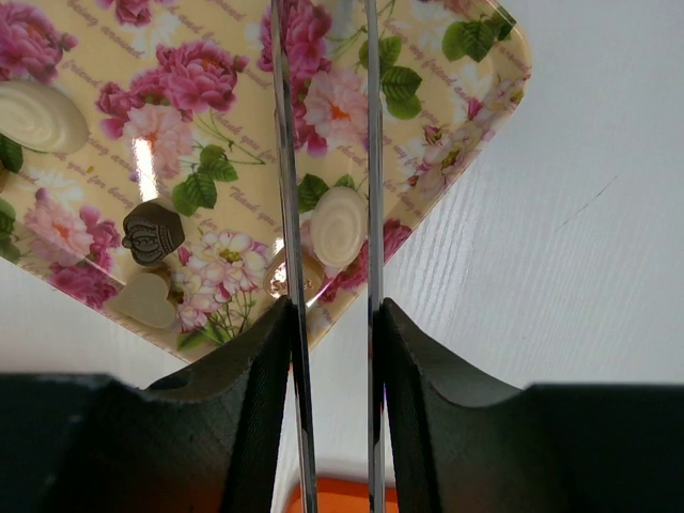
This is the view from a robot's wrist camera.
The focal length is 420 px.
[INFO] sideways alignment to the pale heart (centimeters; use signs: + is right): -9.3
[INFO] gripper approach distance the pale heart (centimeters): 2.9
